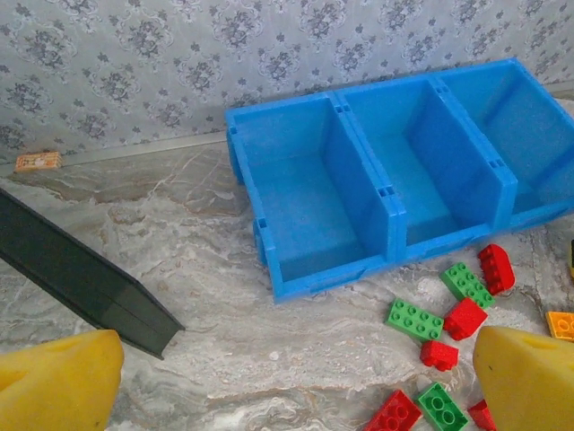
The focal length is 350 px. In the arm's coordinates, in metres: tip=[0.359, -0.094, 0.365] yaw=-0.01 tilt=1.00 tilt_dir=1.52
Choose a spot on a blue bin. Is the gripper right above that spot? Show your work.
Blue bin: at (314, 279)
Going straight down, the gripper lands at: (278, 412)
Error right in the picture ≈ 0.038 m
Error up in the picture ≈ 0.133 m
Picture right, in the arm's axes = (cos(yaw), sin(yaw)) = (cos(-0.01), sin(-0.01)) = (1.000, -0.010)
Picture up, in the arm's axes = (-sin(yaw), cos(yaw)) = (0.010, 1.000)
Move = error right * picture right + error up * picture up = 0.038 * (1.000, -0.010) + 0.133 * (0.010, 1.000) = (0.039, 0.133) m
Target = tip + move = (0.359, -0.094) + (0.039, 0.133) = (0.398, 0.039) m
Distance to move = sqrt(0.039^2 + 0.133^2) = 0.139 m
Lined up (within 0.02 m)? 0.139 >= 0.02, so no
